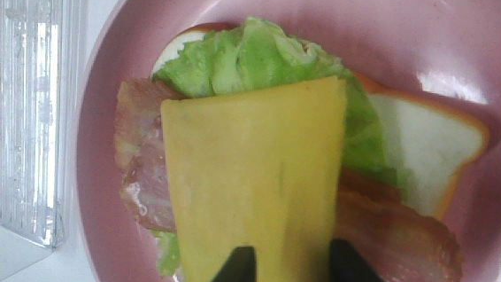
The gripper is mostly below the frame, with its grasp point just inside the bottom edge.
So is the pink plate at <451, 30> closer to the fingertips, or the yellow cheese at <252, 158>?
yellow cheese
